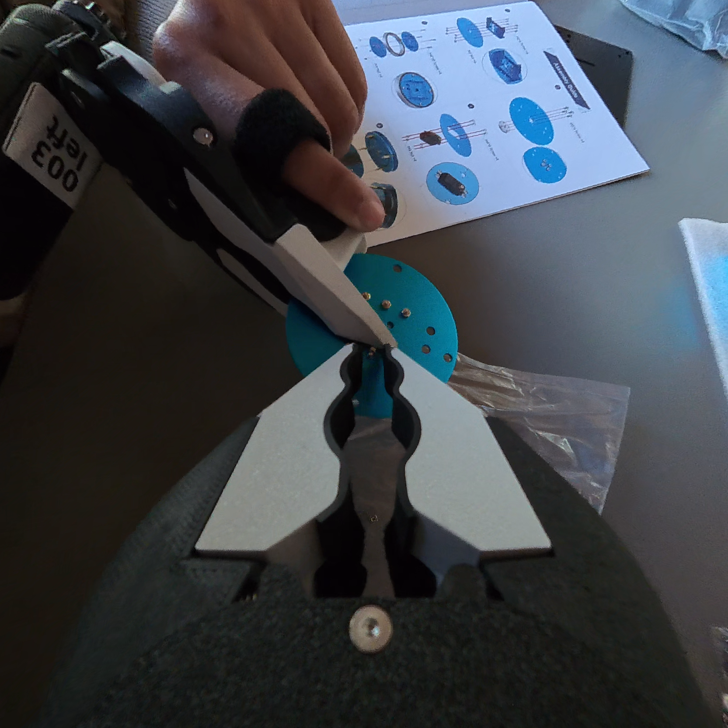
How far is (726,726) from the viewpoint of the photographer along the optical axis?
15.6cm

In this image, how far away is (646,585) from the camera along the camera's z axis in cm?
5.4

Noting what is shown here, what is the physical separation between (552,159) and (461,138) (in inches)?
2.92

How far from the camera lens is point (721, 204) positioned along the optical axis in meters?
0.283

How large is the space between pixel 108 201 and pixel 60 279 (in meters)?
0.061

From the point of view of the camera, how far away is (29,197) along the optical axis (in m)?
0.149

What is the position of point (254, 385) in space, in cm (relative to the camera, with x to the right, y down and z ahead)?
(-6.3, 1.4, 20.7)

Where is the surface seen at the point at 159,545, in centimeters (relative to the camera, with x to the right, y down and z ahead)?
(-3.7, 3.3, 6.4)

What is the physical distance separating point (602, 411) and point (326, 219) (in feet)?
0.595

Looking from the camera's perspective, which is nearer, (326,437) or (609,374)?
(326,437)

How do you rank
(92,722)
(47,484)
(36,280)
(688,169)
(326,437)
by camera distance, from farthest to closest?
(688,169)
(36,280)
(47,484)
(326,437)
(92,722)

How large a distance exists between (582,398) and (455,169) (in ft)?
0.629

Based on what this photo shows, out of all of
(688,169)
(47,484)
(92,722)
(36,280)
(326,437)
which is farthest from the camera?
(688,169)

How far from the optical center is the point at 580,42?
1.116ft

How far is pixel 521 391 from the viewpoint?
0.695 feet

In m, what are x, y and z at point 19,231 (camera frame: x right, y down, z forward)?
(-0.136, -0.052, 0.149)

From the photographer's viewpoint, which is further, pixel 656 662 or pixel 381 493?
pixel 381 493

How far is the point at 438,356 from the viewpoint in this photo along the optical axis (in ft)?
0.538

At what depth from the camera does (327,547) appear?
0.070 meters

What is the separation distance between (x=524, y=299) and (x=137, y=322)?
0.246 m

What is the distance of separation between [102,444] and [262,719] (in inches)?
7.74

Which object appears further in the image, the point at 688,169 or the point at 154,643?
the point at 688,169

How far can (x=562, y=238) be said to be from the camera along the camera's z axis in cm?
26.0
